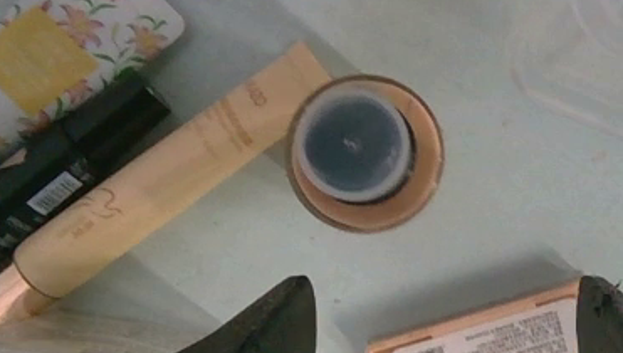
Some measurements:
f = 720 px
[request] is the surface at (185, 147) nearer to camera compared to the surface at (262, 343)
(a) No
(b) Yes
[reply] (a) No
[request] Is the surface at (596, 335) or is the surface at (157, 306) the farther one from the camera?
(a) the surface at (596, 335)
(b) the surface at (157, 306)
[reply] (b) the surface at (157, 306)
[request] Depth of the surface at (89, 135) from the viewer?
(a) 0.21 m
(b) 0.45 m
[reply] (a) 0.21 m
[request] How long would a straight line from the surface at (157, 306) to the surface at (262, 343) be?
(a) 0.06 m
(b) 0.12 m
[reply] (b) 0.12 m
[request] how far between the surface at (89, 135) and the surface at (596, 335)
(a) 0.15 m
(b) 0.23 m
(c) 0.10 m
[reply] (a) 0.15 m
[request] Quick one: depth of the surface at (202, 295)?
(a) 0.22 m
(b) 0.43 m
[reply] (a) 0.22 m
[request] Give me the range from the camera to the surface at (459, 352).
(a) 0.10 m
(b) 0.20 m
[reply] (b) 0.20 m
[request] Straight-line distance, the surface at (459, 352) to the surface at (185, 147)?
(a) 0.05 m
(b) 0.10 m
[reply] (b) 0.10 m
